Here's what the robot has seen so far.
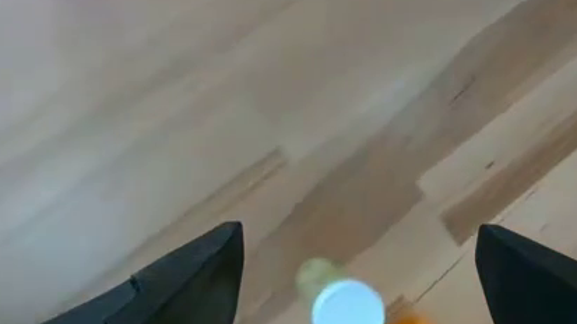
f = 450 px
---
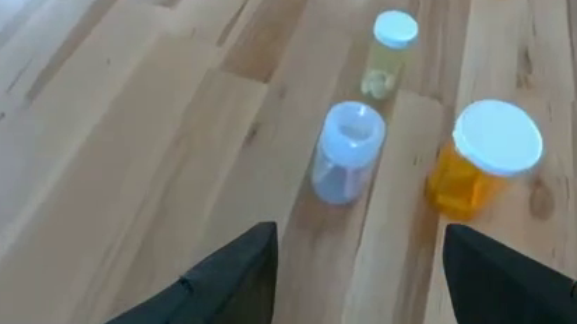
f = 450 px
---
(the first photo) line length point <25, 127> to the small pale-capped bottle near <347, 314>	6 in
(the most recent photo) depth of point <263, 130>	12 in
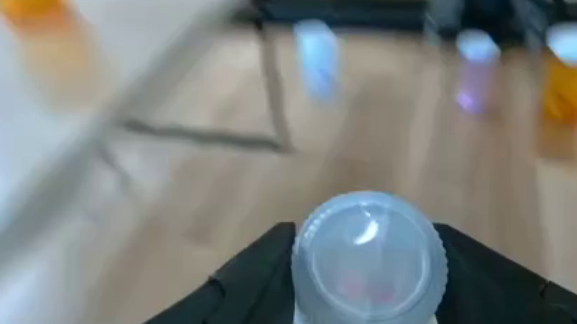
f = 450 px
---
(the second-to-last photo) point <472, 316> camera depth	3 in
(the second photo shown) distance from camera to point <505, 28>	15 in
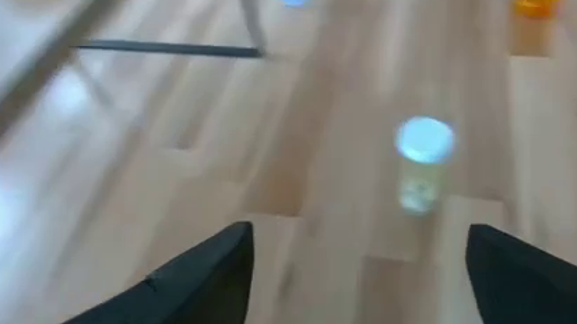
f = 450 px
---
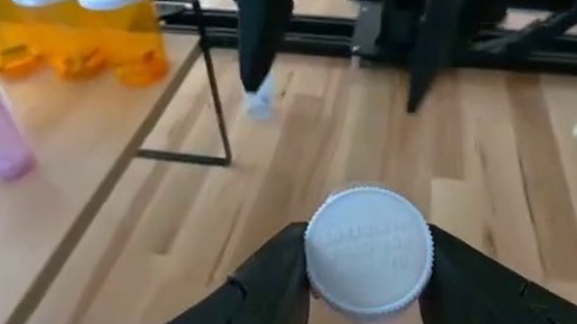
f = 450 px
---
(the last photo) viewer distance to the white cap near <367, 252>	4 in
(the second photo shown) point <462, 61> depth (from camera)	14 in
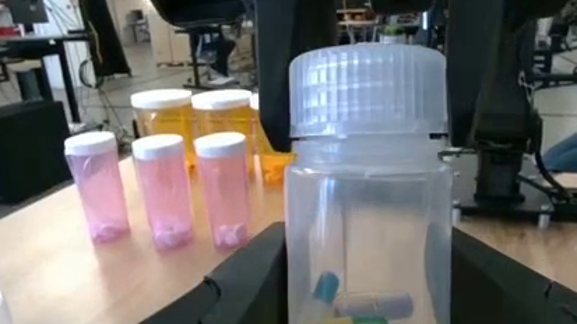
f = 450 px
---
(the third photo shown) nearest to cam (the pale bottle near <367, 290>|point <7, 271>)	The pale bottle near <367, 290>
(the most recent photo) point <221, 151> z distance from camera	9 in
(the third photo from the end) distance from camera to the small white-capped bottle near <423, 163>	9 in
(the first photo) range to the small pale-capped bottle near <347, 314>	7 in
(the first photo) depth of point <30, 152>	8 in
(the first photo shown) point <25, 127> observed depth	8 in
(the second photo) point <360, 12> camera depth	15 in
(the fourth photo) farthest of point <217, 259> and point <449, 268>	Point <449, 268>
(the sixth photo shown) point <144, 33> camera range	234 in
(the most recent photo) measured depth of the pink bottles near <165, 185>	10 in
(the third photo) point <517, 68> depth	17 in
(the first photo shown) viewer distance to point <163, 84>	9 in
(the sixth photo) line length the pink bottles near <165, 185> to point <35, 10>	175 in
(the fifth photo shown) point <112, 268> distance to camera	16 in
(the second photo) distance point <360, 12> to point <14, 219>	11 in
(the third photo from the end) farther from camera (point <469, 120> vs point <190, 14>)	Point <190, 14>
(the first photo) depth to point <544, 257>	3 in
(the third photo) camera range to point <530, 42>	18 in
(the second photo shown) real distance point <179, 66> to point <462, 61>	8 in
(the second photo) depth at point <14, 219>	10 in
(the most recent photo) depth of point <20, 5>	153 in
